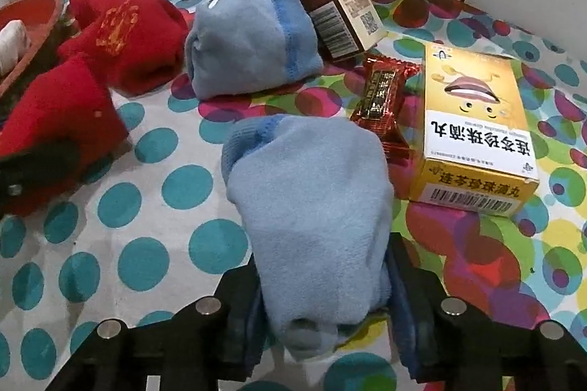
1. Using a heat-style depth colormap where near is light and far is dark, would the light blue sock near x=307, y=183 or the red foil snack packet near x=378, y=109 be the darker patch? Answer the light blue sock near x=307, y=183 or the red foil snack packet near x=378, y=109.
the red foil snack packet
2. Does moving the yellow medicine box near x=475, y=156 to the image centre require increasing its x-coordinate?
no
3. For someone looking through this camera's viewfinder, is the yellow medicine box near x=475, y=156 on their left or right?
right
